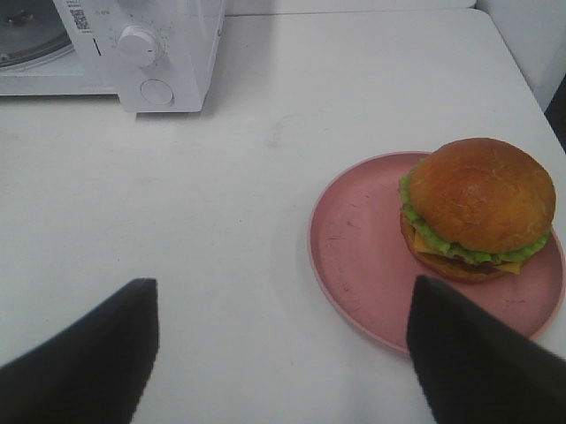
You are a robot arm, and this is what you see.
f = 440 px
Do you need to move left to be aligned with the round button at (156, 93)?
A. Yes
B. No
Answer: A. Yes
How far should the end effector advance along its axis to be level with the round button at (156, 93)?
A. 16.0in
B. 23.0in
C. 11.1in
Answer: A. 16.0in
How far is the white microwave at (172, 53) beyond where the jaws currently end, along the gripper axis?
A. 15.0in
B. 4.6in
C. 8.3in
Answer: A. 15.0in
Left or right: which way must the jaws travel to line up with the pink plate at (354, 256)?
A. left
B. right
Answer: B. right
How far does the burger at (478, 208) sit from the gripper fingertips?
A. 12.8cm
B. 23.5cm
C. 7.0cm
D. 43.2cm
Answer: B. 23.5cm
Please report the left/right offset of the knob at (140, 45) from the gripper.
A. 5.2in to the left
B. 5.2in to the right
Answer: A. 5.2in to the left
